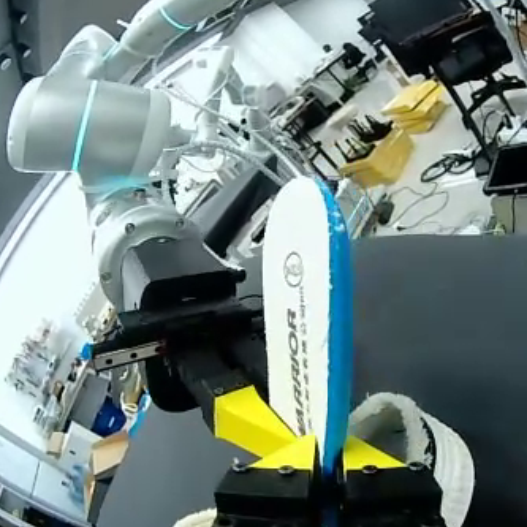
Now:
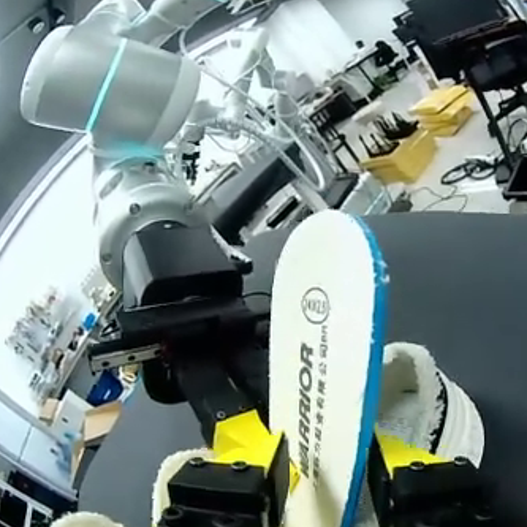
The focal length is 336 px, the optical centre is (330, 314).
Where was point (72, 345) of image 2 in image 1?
[71, 377]
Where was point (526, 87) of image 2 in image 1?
[496, 76]
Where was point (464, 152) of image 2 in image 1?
[441, 148]
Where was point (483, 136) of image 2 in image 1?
[458, 129]
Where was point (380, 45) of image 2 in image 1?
[347, 47]
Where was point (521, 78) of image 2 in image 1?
[490, 67]
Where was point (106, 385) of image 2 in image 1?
[110, 413]
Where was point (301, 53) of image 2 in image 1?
[269, 63]
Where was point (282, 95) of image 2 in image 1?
[253, 110]
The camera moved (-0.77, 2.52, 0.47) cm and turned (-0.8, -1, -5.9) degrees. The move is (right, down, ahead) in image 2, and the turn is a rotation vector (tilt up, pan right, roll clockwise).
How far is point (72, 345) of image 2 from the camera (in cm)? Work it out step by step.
In image 1: (71, 377)
Lens distortion: too large to triangulate
Depth by eye ≈ 371.9 cm
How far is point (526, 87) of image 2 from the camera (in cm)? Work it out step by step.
In image 1: (496, 76)
Lens distortion: too large to triangulate
Depth by eye ≈ 148.7 cm
